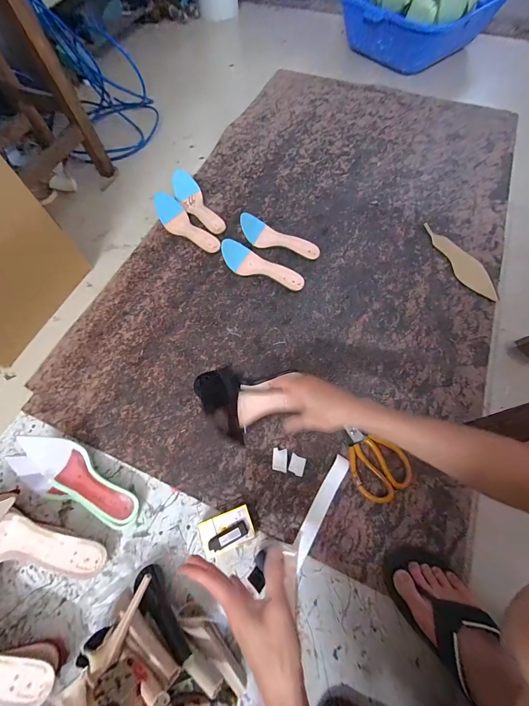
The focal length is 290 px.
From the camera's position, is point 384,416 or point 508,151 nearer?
point 384,416

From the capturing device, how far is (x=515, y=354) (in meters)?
0.630

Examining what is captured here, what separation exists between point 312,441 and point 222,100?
5.856ft

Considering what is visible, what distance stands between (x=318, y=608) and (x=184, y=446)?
0.353 meters

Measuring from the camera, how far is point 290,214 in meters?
0.842

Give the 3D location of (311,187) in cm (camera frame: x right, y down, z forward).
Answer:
(13.9, -49.4, 87.5)

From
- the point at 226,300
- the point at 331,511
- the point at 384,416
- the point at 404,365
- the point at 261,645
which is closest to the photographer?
the point at 261,645

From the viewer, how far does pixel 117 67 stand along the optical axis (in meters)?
1.125

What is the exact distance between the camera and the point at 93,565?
1.579 feet

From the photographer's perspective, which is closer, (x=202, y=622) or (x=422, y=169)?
(x=202, y=622)

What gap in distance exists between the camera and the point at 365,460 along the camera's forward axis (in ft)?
1.826

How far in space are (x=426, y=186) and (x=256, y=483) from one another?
3.100ft

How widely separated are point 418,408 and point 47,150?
126.3 cm

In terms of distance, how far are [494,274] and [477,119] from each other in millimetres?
638

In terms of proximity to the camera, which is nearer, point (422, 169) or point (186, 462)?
point (186, 462)

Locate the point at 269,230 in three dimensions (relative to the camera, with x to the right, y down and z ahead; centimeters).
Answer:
(1.5, -33.0, 78.8)

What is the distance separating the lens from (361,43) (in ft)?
3.782

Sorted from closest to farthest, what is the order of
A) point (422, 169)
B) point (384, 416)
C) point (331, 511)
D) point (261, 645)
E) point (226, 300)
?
point (261, 645) → point (384, 416) → point (331, 511) → point (226, 300) → point (422, 169)

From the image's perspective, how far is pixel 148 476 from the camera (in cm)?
55.9

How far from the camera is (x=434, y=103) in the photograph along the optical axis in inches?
39.62

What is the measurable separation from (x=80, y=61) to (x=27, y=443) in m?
1.158

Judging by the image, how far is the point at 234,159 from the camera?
0.947 meters

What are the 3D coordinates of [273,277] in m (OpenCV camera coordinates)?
(0.022, -0.190, 0.738)
